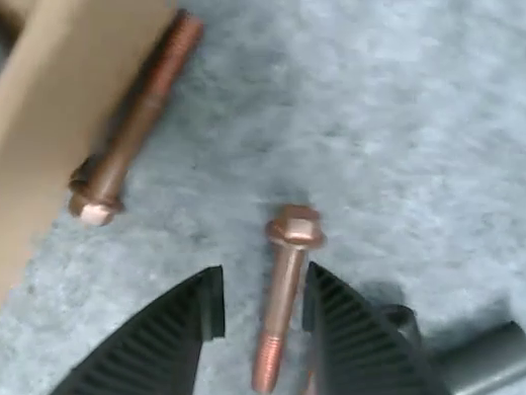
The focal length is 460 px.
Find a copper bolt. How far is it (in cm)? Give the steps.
Pixel: (95, 203)
Opposite edges: (81, 219), (201, 33)
Span in the image = √((201 - 81)² + (219 - 33)²) = 221 px
Actual span ≈ 7.3 cm
Depth = focal length · actual span / span in the image = 460 · 7.3 / 221 = 15.2 cm
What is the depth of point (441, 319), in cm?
17.0
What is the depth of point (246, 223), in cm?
16.6
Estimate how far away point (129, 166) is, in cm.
16.3
